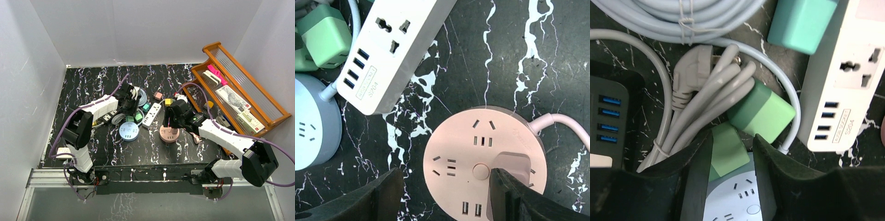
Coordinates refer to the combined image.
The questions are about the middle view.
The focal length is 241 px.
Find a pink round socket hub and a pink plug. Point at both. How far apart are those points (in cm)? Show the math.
Pink round socket hub: pixel (461, 158), depth ≈ 20.8 cm
Pink plug: pixel (515, 162), depth ≈ 17.4 cm
Difference in the image plane ≈ 3.8 cm
Depth difference = 20.8 − 17.4 = 3.4 cm
Total distance = √(difference in the image plane² + depth difference²) = √(3.8² + 3.4²) = 5.1 cm
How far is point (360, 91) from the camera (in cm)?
22.1
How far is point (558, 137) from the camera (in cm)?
21.0
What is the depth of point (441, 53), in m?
0.224
